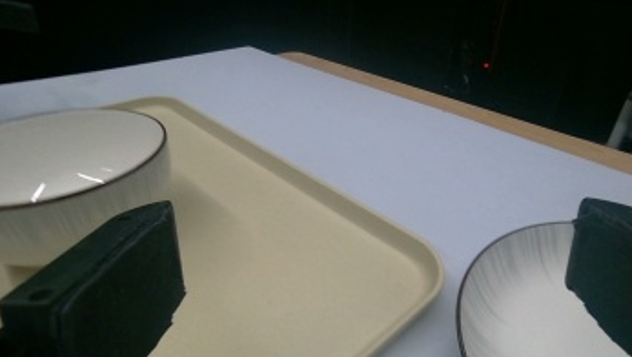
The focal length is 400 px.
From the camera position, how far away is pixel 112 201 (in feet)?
0.639

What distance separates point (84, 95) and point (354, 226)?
1.265 feet

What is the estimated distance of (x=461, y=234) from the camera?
0.260m

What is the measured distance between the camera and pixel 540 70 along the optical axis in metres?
1.628

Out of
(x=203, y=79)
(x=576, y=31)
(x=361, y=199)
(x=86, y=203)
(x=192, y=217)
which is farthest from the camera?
(x=576, y=31)

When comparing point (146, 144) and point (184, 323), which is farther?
point (146, 144)

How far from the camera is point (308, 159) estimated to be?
1.148 feet

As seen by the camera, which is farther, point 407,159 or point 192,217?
point 407,159

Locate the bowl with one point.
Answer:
[50, 183]

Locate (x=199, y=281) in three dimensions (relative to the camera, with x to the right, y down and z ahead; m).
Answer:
(-0.064, 0.057, 0.220)

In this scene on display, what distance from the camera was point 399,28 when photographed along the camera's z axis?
1.589 metres

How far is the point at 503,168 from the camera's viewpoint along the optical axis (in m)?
0.336

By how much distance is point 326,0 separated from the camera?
1.382 metres

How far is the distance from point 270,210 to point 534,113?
69.16 inches

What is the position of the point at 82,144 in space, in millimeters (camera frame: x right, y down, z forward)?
(-149, -21, 261)

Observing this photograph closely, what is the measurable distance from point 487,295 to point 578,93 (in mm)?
1695

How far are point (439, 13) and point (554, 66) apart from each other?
1.741 feet

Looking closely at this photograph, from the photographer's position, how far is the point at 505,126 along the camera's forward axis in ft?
1.488
